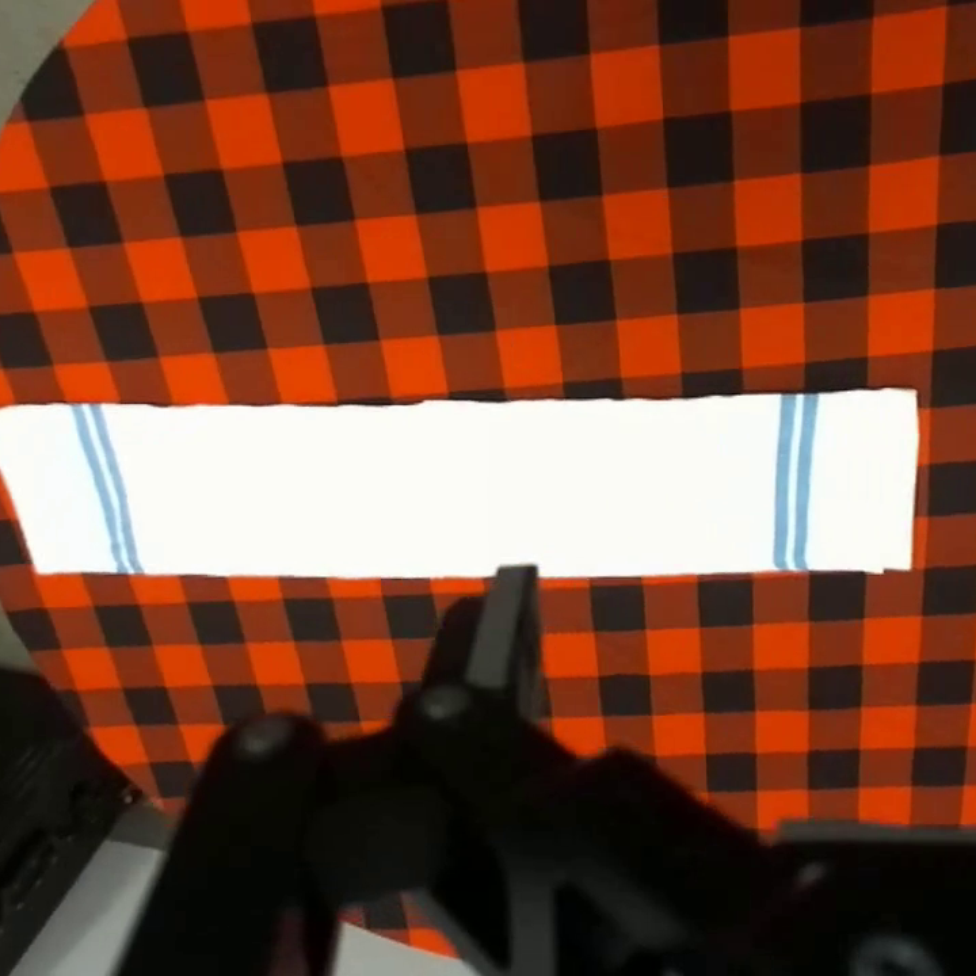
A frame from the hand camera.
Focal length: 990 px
How long is the white cloth seen at (456,490), measured along its longest visible side? Roughly is fine. Reply in plain English.

Estimated 0.67 m.

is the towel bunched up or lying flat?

It's lying flat in a long, neat strip.

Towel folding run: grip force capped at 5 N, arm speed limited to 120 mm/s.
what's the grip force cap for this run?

5 N

How far is the white cloth seen at (456,490) from where the picture was taken? Roughly is fine. Reply in plain English.

Approximately 0.72 m.

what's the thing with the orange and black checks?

It's a checked cloth covering the work surface.

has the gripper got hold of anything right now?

It doesn't appear to be holding anything, though its tip overlaps the near edge of the white cloth in view.

